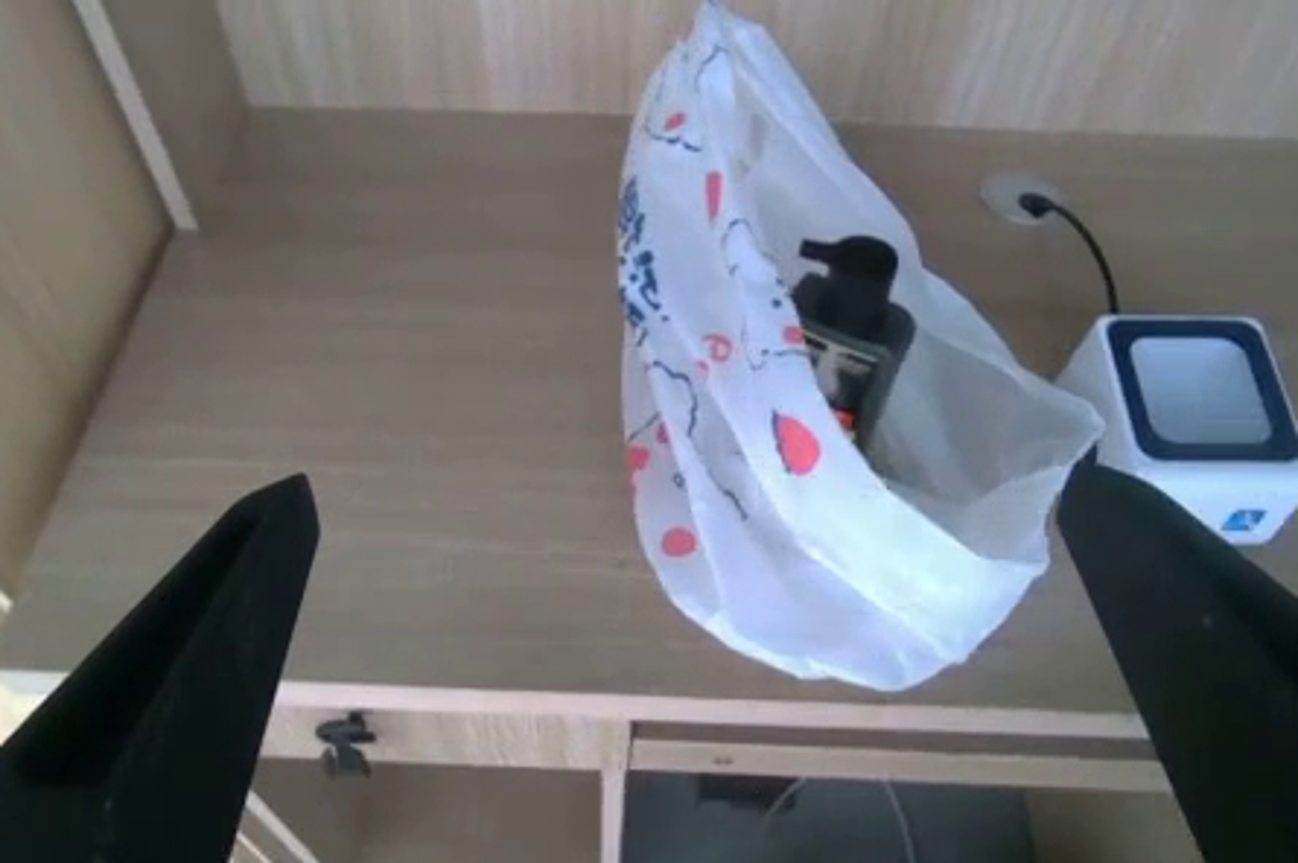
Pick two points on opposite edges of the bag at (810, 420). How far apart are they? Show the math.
Actual span: about 28.2 cm
Opposite edges: (621, 203), (990, 628)
Span in the image = sqrt((990 - 621)^2 + (628 - 203)^2) = 563 px
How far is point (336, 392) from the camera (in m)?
0.562
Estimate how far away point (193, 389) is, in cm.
56.3
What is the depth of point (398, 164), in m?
0.682
